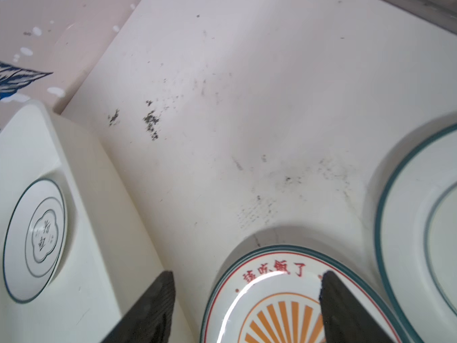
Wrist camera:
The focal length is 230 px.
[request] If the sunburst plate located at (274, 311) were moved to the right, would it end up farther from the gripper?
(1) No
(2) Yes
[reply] 2
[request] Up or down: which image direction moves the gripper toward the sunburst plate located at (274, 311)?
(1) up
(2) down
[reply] 2
